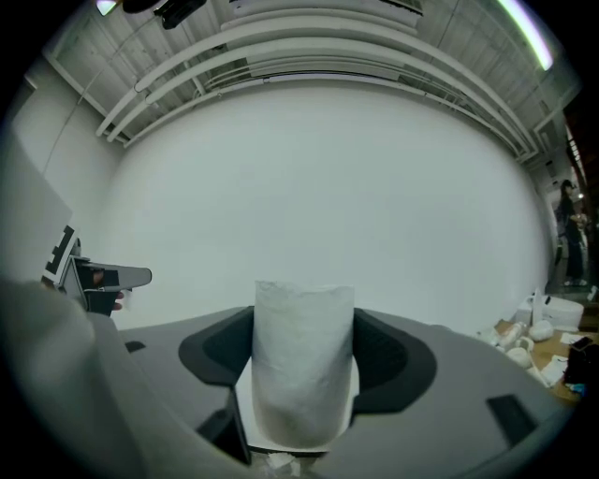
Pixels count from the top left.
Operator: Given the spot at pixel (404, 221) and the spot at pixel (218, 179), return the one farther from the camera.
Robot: spot at pixel (218, 179)
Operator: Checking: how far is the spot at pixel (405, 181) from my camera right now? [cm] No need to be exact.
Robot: 56
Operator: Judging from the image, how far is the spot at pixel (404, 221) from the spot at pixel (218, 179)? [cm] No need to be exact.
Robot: 89
